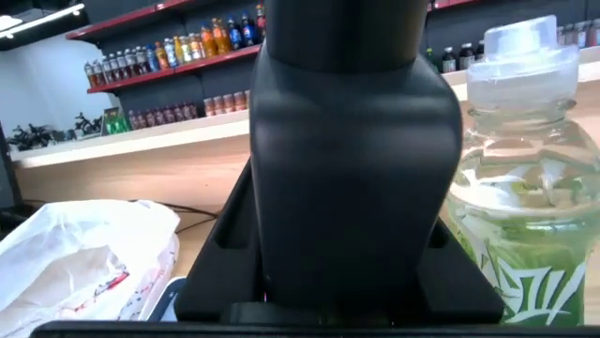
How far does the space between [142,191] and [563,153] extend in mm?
713

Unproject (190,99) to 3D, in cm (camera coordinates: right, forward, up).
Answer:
(-76.1, 215.1, 48.1)

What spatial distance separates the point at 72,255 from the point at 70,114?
13.576 feet

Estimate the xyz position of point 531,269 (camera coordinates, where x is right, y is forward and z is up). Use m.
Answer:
(0.104, 0.138, -0.046)

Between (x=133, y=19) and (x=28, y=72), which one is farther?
(x=28, y=72)

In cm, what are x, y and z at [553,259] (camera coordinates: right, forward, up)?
(10.9, 13.3, -3.9)

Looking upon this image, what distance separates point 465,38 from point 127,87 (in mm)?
2161

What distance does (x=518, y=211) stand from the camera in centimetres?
13.3

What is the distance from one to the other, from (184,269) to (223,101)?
1664mm

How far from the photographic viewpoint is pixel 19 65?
358.3cm

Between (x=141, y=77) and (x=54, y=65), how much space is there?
2.47 meters

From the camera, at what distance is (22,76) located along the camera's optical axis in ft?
11.86

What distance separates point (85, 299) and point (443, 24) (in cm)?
183.9

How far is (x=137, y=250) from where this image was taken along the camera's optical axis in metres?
0.45

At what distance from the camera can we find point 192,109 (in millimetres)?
2077

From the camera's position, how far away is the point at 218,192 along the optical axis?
0.62 m

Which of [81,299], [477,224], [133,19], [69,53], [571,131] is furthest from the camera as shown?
[69,53]

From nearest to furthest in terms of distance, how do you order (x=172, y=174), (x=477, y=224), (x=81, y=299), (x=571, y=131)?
1. (x=571, y=131)
2. (x=477, y=224)
3. (x=81, y=299)
4. (x=172, y=174)

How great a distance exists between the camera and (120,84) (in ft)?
6.62

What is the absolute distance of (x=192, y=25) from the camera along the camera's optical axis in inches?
78.63

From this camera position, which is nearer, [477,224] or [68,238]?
[477,224]

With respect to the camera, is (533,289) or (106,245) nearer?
(533,289)

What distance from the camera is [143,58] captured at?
6.488ft
